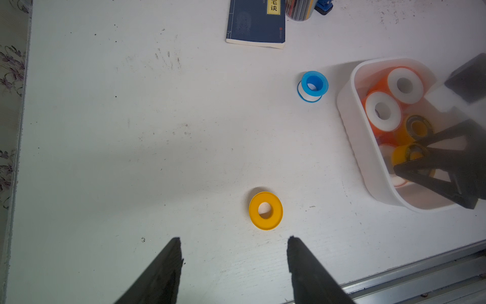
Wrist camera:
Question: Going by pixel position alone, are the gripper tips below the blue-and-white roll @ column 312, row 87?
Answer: yes

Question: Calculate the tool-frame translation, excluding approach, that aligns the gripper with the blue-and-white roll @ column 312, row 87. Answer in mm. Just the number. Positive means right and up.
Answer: 152, 37

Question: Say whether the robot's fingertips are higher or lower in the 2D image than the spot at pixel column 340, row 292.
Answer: higher

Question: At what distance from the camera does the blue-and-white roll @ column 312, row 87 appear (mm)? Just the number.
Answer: 357

